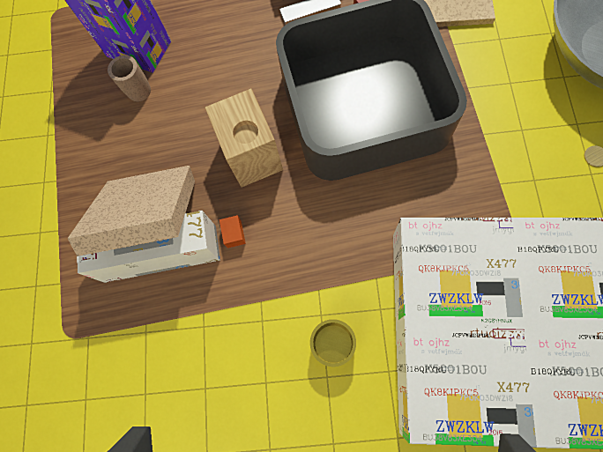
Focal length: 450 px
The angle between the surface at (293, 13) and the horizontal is 1°.
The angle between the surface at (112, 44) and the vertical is 0°.
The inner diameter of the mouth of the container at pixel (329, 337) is 0.037 metres.
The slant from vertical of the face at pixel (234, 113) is 90°.
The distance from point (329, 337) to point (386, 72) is 0.305 metres.
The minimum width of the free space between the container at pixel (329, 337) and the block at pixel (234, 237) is 0.116 metres.
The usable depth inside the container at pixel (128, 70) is 0.041 metres.
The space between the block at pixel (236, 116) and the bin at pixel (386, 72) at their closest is 0.026 metres.
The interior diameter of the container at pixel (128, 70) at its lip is 0.024 metres.
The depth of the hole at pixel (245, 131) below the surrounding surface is 0.008 metres.
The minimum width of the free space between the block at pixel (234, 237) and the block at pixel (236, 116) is 0.038 metres.
